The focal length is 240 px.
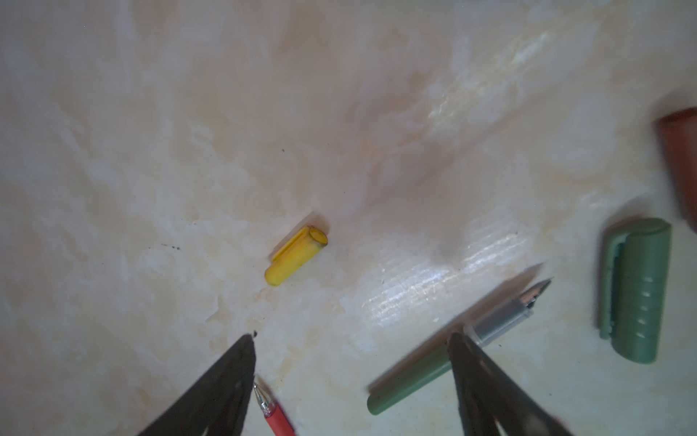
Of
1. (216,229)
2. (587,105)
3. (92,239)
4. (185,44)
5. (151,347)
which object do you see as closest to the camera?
(587,105)

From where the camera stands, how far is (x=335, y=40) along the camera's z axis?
10.3 centimetres

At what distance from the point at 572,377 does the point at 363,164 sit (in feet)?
0.48

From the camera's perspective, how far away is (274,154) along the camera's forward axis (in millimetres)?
124

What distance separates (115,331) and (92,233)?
3.21 inches

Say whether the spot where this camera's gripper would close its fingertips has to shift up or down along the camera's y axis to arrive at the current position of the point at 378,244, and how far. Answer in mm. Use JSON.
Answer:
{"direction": "up", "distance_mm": 33}

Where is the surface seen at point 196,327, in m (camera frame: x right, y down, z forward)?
(-0.112, 0.080, 0.174)

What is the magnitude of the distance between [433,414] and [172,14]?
0.25 metres

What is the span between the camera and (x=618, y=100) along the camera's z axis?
3.51 inches

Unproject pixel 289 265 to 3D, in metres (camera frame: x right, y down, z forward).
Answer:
(-0.034, 0.029, 0.130)

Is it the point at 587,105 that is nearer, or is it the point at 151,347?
the point at 587,105

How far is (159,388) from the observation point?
20.6 centimetres

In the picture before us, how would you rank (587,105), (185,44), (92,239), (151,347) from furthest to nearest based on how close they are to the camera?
(151,347)
(92,239)
(185,44)
(587,105)

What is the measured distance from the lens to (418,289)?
12.8cm

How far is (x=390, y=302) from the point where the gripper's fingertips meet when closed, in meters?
0.05

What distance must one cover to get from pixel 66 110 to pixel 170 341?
0.517 feet

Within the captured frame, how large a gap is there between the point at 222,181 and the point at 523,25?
150mm

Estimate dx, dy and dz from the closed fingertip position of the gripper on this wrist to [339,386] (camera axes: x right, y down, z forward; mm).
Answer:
(-8, 60, 67)

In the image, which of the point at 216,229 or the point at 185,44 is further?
the point at 216,229

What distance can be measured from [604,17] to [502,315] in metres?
0.11

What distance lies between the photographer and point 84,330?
0.20m

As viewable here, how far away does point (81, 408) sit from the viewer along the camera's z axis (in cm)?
24.6

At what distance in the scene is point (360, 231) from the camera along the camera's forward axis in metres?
0.13

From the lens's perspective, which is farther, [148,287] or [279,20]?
[148,287]

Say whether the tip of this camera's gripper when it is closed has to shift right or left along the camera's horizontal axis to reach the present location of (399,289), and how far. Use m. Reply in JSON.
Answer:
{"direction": "right", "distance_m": 0.027}

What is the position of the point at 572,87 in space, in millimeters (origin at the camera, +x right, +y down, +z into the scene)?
(82, -42, 91)

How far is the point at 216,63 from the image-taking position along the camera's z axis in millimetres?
116
